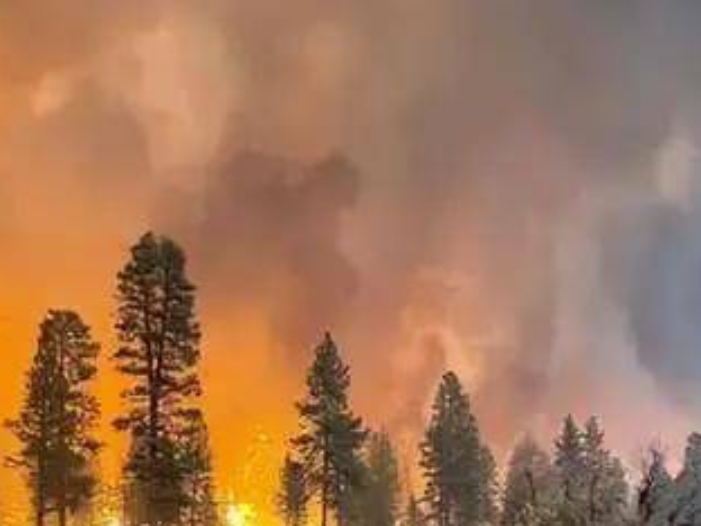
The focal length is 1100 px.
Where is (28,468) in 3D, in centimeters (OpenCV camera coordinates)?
(-1735, 1112, 6029)

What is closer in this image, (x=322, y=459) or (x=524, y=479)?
(x=524, y=479)

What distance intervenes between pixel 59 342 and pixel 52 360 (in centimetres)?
112

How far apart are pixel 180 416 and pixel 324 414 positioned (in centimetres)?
1525

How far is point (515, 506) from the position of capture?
977cm

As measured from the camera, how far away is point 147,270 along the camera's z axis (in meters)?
51.8

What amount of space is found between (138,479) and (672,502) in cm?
4393

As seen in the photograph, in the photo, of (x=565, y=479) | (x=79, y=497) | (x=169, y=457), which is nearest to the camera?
(x=565, y=479)

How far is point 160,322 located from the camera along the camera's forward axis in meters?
51.5

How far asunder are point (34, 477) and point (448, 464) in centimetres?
2995

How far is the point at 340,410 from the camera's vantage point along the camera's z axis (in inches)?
2556

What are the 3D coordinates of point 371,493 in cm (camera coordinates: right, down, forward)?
(154, 1640, 7774)

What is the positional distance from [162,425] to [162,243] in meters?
8.61

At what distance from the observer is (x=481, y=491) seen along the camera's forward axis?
78135mm

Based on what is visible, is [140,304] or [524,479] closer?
[524,479]

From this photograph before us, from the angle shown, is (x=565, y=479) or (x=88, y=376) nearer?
(x=565, y=479)

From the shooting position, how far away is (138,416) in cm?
5034

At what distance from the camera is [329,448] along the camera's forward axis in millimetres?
64801

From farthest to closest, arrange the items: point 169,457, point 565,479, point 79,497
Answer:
point 79,497 → point 169,457 → point 565,479

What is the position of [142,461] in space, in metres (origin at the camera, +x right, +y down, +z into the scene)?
(-9.45, 9.10, 50.64)

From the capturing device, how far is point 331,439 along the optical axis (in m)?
64.9

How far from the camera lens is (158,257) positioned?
5209 centimetres

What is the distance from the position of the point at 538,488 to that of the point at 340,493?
57.2 meters
